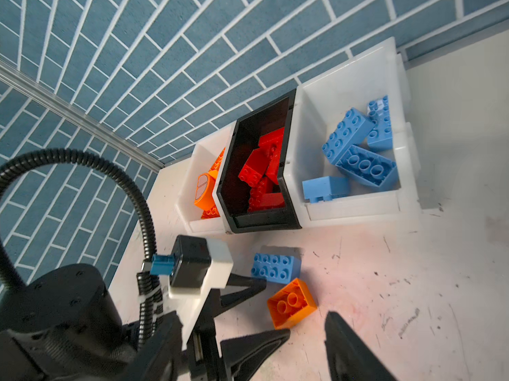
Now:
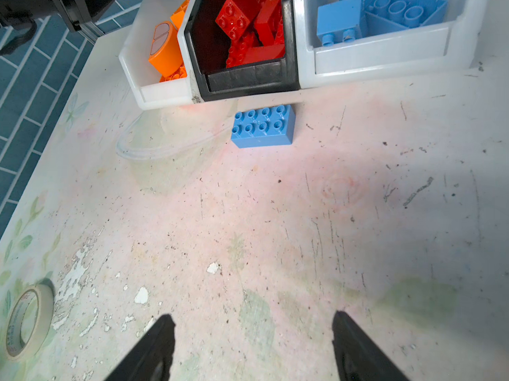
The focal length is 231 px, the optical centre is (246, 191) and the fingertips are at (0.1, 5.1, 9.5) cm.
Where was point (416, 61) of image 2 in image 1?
[380, 215]
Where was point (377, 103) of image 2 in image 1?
[365, 236]
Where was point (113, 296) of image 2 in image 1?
out of view
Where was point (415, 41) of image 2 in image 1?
[375, 201]
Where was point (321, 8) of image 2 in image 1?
[304, 182]
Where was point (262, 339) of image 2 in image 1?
out of view
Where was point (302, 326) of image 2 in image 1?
out of view
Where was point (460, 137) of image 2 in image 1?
[435, 271]
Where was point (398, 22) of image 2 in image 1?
[366, 177]
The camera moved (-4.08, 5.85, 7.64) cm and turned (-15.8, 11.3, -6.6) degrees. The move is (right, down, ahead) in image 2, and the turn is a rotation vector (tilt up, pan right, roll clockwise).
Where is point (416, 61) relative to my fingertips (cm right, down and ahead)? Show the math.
Same point in image 1: (380, 215)
Lens distortion: small, but non-square pixels can throw off triangulation
Depth by eye ≈ 17.3 cm
Right of the camera ≈ 12.7 cm
Down from the camera ≈ -9.1 cm
From the fingertips = (right, down, depth) - fingertips = (12.7, -9.1, 17.3) - (0.1, 5.1, 9.5) = (12.6, -14.2, 7.8) cm
Would the fingertips close on that exact spot? no
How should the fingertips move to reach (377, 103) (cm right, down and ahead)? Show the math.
Same point in image 1: (365, 236)
Lens distortion: small, but non-square pixels can throw off triangulation
Depth by eye ≈ 21.0 cm
Right of the camera ≈ 11.9 cm
Down from the camera ≈ -7.4 cm
From the fingertips = (right, down, depth) - fingertips = (11.9, -7.4, 21.0) - (0.1, 5.1, 9.5) = (11.8, -12.5, 11.5) cm
Would the fingertips close on that exact spot? no
